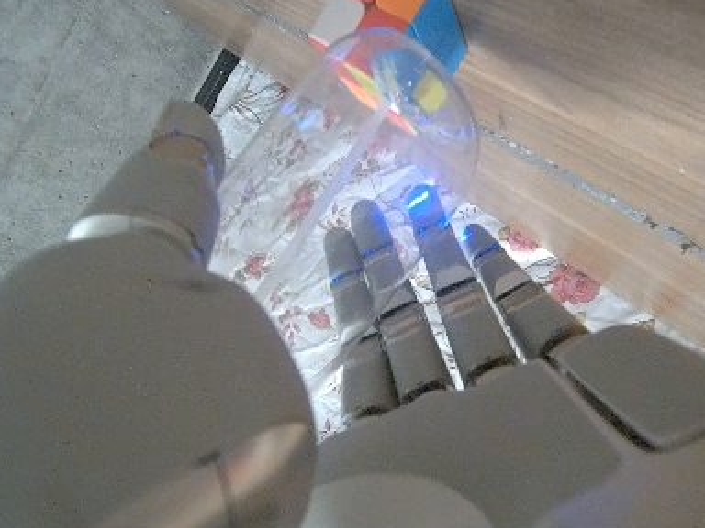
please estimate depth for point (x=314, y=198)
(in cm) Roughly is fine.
About 13 centimetres

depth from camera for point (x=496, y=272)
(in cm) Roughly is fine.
About 13 centimetres

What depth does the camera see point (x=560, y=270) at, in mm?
About 501 millimetres

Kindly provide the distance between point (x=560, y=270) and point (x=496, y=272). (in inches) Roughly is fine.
About 17 inches

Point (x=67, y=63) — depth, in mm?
About 791 millimetres

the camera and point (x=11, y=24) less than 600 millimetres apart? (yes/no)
No

